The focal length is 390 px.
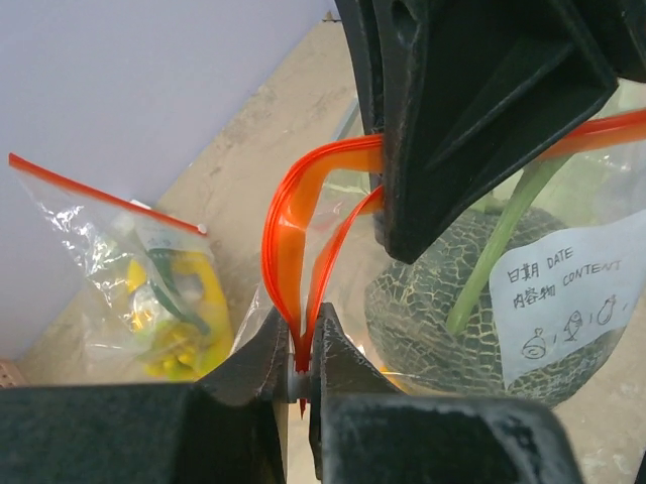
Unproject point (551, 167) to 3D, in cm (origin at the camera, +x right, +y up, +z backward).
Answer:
(7.6, 2.6, -13.2)

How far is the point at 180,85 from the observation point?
64.9 cm

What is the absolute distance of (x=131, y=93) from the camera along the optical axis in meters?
0.596

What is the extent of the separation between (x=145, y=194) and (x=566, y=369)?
66.9 cm

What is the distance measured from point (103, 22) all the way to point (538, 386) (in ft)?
2.162

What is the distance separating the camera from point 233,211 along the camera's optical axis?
0.599 metres

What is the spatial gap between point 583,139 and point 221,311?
38.7 cm

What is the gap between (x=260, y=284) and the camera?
1.637 ft

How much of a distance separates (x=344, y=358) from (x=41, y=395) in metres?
0.066

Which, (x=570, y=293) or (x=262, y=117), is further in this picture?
(x=262, y=117)

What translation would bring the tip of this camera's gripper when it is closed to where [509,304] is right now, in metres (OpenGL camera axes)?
(0.080, 0.002, -0.006)

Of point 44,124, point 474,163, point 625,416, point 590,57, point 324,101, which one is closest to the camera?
point 590,57

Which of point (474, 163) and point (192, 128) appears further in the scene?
point (192, 128)

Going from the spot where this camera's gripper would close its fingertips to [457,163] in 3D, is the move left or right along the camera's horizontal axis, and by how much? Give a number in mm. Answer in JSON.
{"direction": "right", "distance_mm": 47}

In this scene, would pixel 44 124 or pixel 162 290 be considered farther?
pixel 44 124

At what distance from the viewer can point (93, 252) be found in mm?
347

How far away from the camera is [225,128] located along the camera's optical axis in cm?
72.5

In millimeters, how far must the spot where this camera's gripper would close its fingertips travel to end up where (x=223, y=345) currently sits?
303

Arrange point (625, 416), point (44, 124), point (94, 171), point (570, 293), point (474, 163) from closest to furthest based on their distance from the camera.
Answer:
point (474, 163) < point (570, 293) < point (625, 416) < point (44, 124) < point (94, 171)

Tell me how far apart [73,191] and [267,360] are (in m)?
0.403

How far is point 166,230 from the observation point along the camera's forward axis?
0.472m

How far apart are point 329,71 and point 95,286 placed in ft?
1.788

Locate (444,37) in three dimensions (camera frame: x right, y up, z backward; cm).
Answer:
(2.7, 4.8, -8.9)

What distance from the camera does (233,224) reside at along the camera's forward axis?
1.916 feet

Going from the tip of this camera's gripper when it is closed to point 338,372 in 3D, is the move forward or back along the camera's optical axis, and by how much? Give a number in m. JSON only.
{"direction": "back", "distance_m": 0.066}

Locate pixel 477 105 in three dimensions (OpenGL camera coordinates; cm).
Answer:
(4.0, 3.8, -10.5)

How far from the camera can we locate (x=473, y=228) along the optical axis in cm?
16.1
